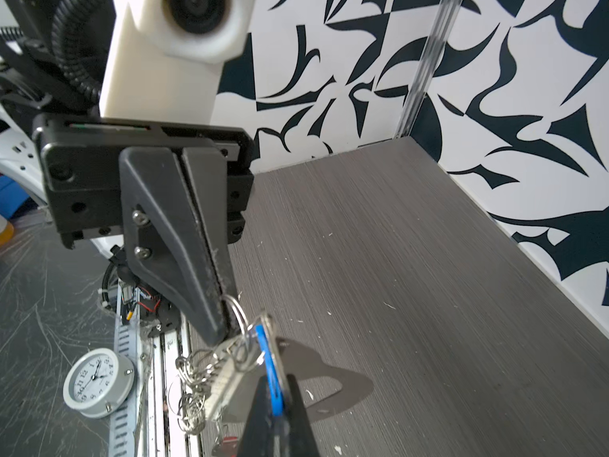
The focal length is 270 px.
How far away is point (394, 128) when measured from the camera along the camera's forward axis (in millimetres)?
905

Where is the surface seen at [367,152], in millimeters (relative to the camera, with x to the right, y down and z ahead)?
(178, -207, 811)

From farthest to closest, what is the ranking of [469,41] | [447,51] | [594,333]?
[447,51]
[469,41]
[594,333]

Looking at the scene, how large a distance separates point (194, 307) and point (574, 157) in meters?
0.71

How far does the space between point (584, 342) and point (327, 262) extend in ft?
1.50

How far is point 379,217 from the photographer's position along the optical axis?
66.1cm

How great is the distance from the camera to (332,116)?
2.576ft

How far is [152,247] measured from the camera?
129 mm

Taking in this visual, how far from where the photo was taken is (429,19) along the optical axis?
2.285 feet

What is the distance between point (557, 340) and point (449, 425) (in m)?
0.26

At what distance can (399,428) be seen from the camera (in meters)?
0.41

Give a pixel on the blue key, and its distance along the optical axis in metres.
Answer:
[269, 366], 0.079 metres

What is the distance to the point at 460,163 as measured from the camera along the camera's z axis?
75.6 cm

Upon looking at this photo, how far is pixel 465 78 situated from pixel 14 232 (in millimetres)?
1127

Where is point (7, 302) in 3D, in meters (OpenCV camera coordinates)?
(-0.586, 0.136, 0.461)

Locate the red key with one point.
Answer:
[229,442]

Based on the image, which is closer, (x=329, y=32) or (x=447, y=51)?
(x=329, y=32)

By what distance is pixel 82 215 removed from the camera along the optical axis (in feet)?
0.38

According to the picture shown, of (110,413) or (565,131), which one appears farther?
(565,131)
